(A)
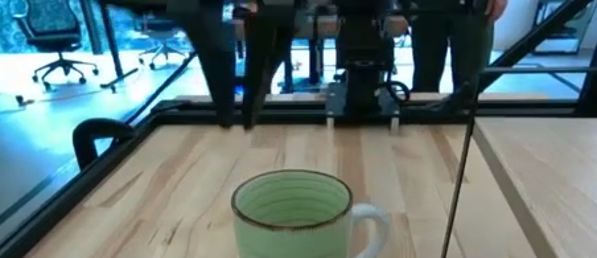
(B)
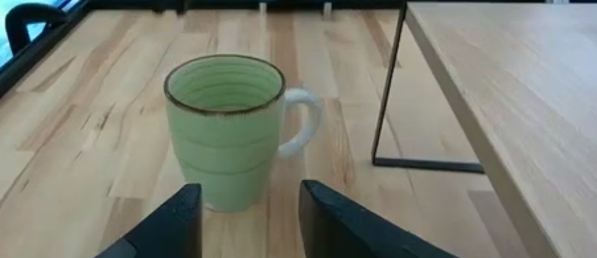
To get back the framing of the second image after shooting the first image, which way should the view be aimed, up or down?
down
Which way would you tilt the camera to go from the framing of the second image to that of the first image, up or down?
up
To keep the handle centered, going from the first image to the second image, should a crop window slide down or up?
up
